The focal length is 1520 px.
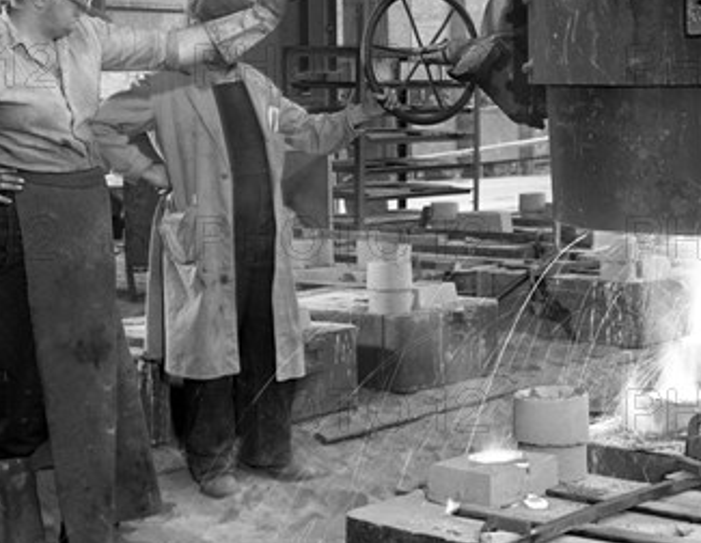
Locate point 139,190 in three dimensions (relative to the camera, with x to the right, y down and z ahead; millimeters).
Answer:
(-1252, -481, 9054)

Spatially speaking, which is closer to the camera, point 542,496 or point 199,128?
point 542,496

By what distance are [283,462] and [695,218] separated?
6.85ft

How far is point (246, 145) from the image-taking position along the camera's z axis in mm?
4716

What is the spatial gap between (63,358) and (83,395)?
0.34 ft

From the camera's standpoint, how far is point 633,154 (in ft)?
10.3

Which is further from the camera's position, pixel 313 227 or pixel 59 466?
pixel 313 227

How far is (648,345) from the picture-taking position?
7153mm

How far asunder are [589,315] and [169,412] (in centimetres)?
281

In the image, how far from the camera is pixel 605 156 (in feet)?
10.4

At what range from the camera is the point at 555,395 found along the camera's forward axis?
364 cm

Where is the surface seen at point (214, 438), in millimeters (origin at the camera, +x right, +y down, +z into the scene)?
(-413, 508, 4686)

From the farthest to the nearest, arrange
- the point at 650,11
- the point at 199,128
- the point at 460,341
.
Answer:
the point at 460,341 > the point at 199,128 > the point at 650,11

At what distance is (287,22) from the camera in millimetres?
10053

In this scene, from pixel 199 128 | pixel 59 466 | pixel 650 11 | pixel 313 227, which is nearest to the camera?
pixel 650 11

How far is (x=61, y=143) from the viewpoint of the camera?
146 inches

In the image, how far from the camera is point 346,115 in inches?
187

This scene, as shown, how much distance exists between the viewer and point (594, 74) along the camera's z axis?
10.2 ft

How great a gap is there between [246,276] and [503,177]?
15716mm

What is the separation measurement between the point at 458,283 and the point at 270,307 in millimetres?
3194

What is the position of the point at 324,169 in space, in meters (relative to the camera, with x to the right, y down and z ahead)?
(-0.12, -0.49, 7.29)

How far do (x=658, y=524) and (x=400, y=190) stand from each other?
7927mm

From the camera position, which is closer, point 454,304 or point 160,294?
point 160,294
